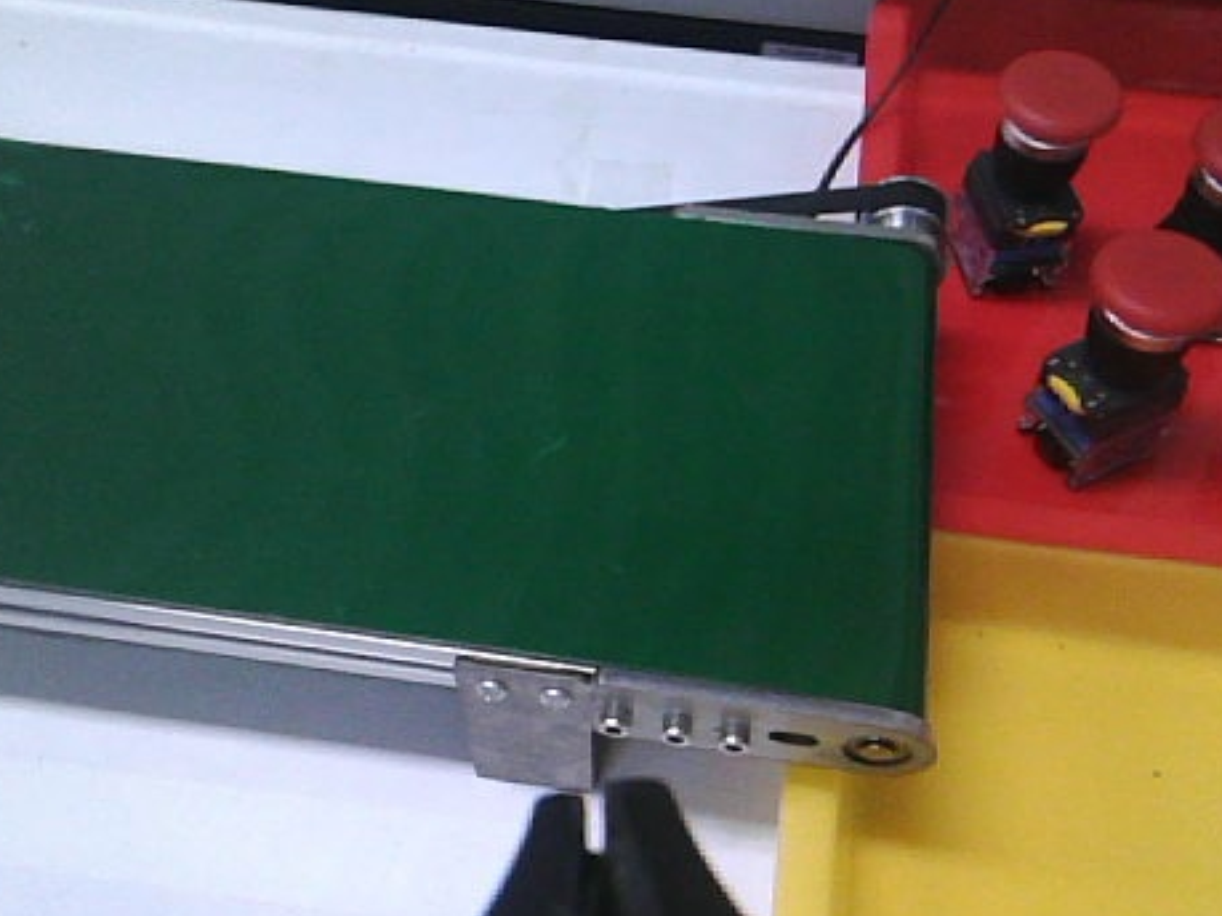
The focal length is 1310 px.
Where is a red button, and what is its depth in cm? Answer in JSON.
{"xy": [1058, 91], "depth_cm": 39.9}
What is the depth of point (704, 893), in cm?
9.2
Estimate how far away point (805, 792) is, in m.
0.331
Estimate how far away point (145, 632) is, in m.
0.319
